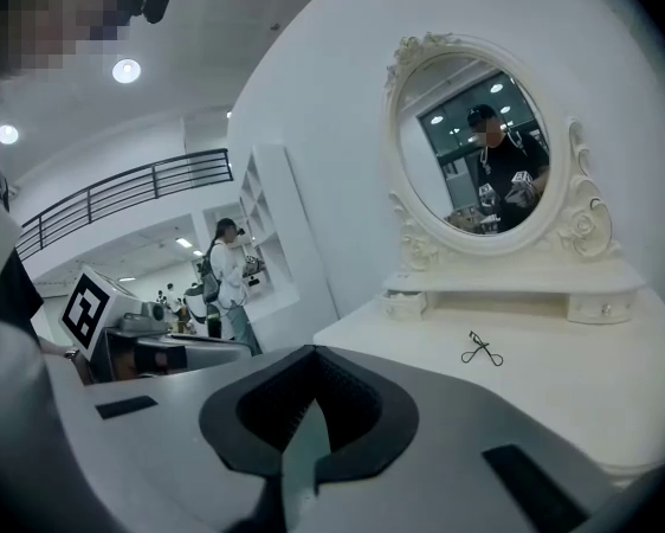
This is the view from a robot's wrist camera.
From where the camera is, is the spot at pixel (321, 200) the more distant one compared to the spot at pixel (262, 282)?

no

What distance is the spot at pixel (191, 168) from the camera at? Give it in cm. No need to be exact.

266

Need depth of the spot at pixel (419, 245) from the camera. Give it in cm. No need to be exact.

60

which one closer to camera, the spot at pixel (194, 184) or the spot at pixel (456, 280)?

spot at pixel (456, 280)

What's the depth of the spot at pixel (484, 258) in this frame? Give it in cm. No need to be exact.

45

